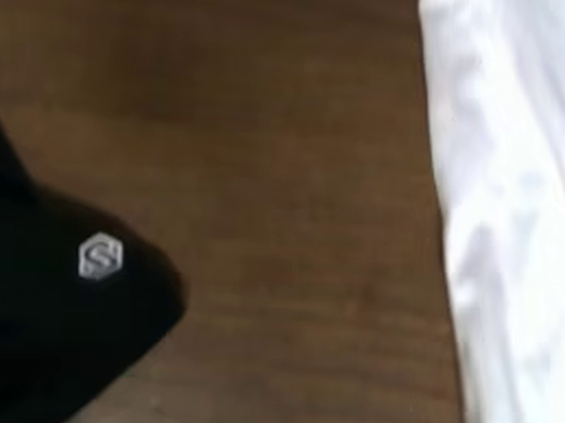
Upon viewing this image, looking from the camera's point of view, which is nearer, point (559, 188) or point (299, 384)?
point (299, 384)

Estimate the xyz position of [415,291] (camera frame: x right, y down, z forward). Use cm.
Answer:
(5.9, 3.5, 31.6)

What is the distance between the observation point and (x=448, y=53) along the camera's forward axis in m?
0.33

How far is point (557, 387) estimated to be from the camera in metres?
0.32

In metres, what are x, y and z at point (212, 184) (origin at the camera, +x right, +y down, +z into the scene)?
(-0.030, -0.012, 0.308)

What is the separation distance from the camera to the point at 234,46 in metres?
0.32

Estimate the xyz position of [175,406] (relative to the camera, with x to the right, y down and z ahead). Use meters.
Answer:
(-0.044, 0.081, 0.298)

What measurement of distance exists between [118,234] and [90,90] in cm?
6.4

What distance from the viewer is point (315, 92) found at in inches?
12.53

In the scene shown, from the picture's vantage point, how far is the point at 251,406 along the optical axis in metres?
0.30

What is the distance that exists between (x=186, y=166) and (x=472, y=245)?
133mm

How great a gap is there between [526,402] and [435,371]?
0.145ft

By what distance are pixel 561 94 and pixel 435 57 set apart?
64 mm

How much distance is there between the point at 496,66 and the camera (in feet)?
1.09

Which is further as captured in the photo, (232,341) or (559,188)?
(559,188)

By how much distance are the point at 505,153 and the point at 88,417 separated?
0.22 m

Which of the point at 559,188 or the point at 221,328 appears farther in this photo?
the point at 559,188

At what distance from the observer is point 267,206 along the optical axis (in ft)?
1.02

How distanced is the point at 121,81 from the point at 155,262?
0.08 m

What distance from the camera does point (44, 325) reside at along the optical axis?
0.925 feet

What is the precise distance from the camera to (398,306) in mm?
315
